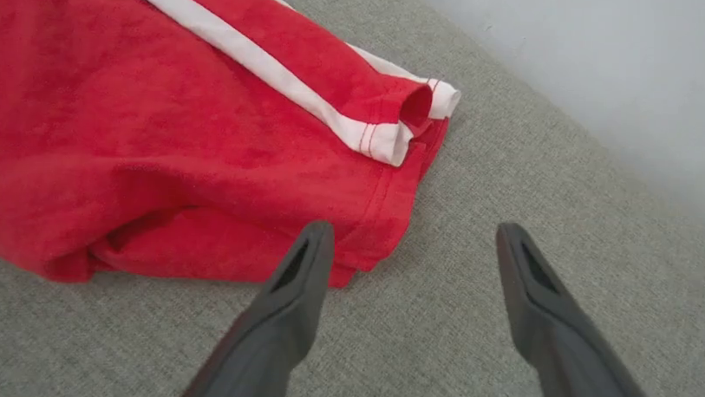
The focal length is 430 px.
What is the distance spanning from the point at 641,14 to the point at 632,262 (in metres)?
0.183

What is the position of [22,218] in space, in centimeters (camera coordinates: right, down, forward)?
(-11.0, 0.6, 15.8)

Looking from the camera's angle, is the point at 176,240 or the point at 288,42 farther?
the point at 288,42

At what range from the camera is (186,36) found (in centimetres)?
21.5

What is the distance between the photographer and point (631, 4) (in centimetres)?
27.9

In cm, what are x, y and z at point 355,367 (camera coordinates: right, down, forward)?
(0.1, 6.9, 18.1)

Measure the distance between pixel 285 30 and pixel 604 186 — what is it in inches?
8.47

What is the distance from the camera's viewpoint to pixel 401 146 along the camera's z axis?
8.18 inches

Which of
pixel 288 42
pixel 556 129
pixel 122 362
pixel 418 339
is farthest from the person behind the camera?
pixel 556 129

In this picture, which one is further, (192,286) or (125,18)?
(125,18)

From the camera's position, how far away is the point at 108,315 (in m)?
0.173

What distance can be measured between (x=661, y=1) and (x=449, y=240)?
234 mm

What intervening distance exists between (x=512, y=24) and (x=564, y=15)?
4.9cm

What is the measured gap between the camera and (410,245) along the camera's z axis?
0.688 ft

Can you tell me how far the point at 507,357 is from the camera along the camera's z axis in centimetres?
19.5

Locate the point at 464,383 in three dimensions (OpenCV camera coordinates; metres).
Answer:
(0.049, 0.081, 0.186)

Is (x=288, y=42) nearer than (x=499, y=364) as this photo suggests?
No

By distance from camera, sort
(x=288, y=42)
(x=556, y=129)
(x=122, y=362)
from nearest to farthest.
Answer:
1. (x=122, y=362)
2. (x=288, y=42)
3. (x=556, y=129)

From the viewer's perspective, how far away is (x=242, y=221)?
188 millimetres

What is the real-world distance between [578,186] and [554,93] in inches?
6.33

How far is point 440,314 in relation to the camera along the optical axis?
0.197m

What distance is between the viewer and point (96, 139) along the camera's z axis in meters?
0.191

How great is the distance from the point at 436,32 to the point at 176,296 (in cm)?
22.7
